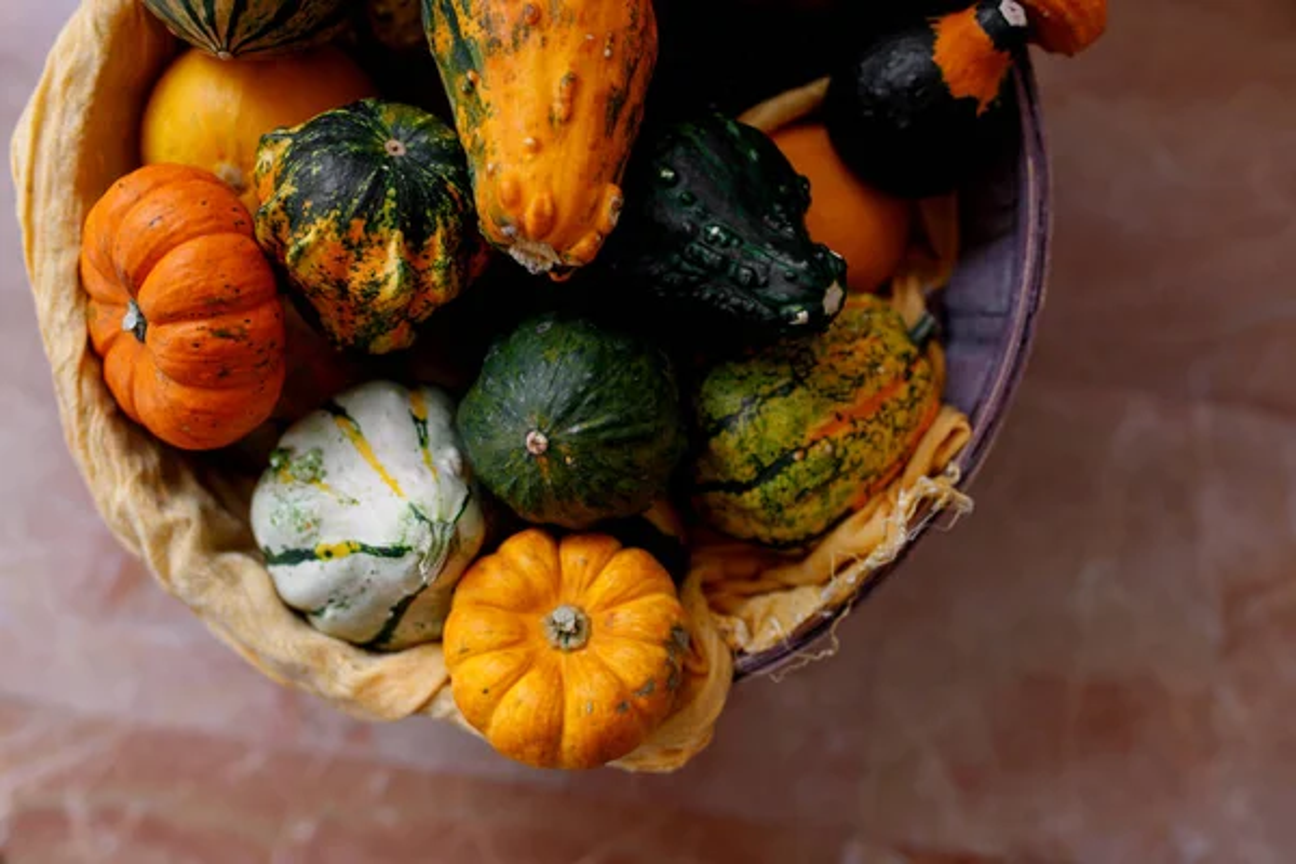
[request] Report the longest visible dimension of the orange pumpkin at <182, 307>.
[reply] Around 93 mm.
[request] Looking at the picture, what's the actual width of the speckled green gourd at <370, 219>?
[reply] Around 80 mm.
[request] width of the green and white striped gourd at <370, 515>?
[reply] Around 79 mm.
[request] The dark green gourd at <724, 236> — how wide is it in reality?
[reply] Around 64 mm.
